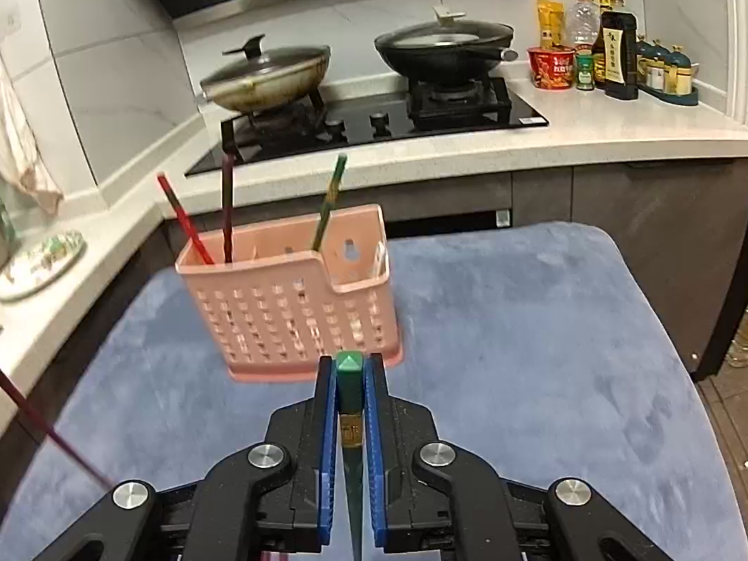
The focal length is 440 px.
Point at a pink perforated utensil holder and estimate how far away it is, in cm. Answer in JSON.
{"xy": [288, 305], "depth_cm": 38.1}
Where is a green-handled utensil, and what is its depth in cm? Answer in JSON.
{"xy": [351, 363], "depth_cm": 11.5}
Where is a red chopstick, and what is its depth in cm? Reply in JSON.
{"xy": [182, 216], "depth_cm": 40.6}
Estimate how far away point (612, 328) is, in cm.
39.6
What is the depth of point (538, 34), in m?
1.072
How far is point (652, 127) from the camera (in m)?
0.697
